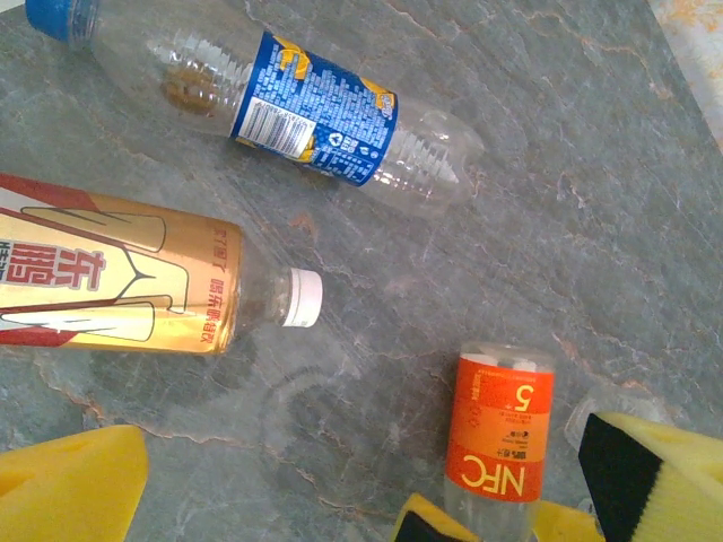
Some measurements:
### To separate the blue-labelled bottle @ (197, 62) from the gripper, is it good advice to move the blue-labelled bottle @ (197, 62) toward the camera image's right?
no

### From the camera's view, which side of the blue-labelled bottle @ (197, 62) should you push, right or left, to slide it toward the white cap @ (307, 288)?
left

